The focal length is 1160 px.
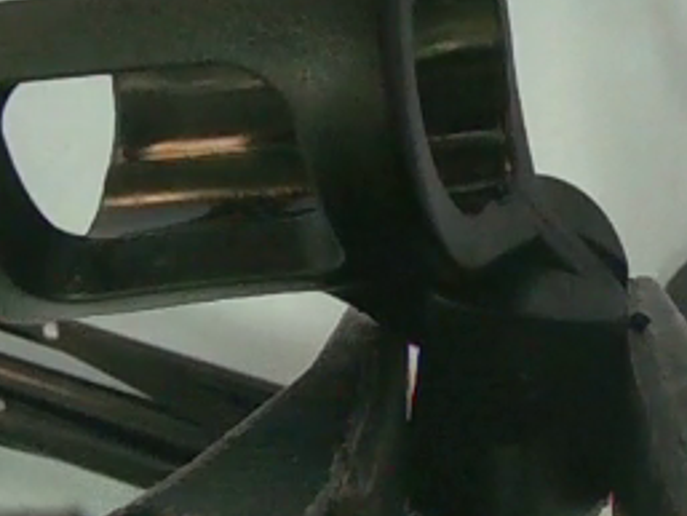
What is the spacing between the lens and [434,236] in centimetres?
10.5

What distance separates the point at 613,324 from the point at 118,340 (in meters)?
0.355

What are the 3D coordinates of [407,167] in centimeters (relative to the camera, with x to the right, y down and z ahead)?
(0.6, -0.8, 9.8)

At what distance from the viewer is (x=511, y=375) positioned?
116mm

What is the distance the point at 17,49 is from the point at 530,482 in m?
0.066

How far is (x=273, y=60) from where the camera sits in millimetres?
95

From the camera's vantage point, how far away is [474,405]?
0.119 metres

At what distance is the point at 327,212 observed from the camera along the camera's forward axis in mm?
103

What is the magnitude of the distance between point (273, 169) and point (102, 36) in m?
0.023

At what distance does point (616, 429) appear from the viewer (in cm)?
12.1

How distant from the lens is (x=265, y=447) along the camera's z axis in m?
0.094

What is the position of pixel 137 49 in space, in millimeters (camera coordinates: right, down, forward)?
(-16, -17, 97)

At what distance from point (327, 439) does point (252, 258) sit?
0.075 feet

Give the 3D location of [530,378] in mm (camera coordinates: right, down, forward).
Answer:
(19, 12, 116)

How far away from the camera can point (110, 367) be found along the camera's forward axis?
0.450m

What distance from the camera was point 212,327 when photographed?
51.8cm
